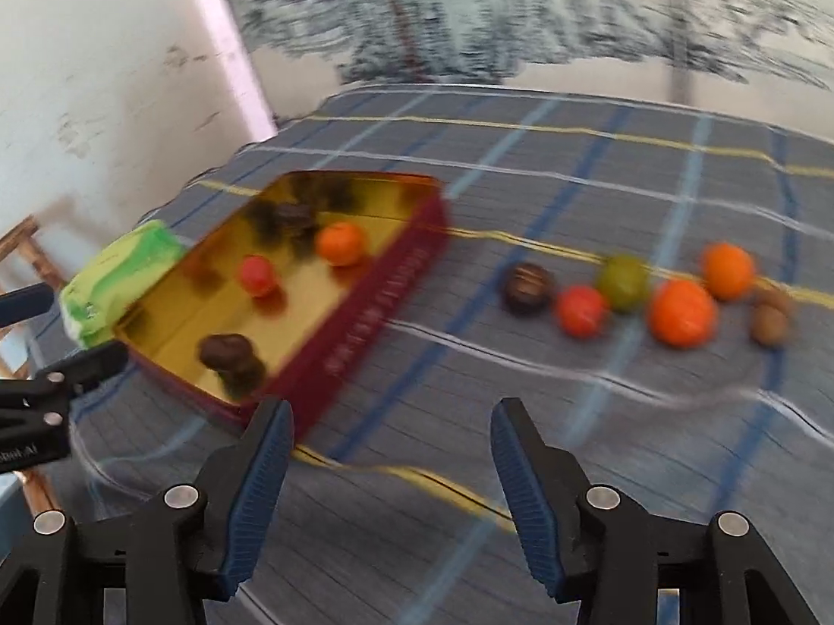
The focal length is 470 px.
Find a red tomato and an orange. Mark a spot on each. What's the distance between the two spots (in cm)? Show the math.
Red tomato: at (583, 309), depth ~ 25.6 cm
Orange: at (680, 312), depth ~ 22.7 cm
Offset in the image plane ~ 5.1 cm
Depth offset = 25.6 - 22.7 = 2.9 cm
Distance = sqrt(offset in the image plane**2 + depth offset**2) = sqrt(5.1**2 + 2.9**2) = 5.9 cm
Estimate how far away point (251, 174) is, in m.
0.608
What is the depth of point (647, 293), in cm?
27.6
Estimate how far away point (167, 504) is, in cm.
7.0
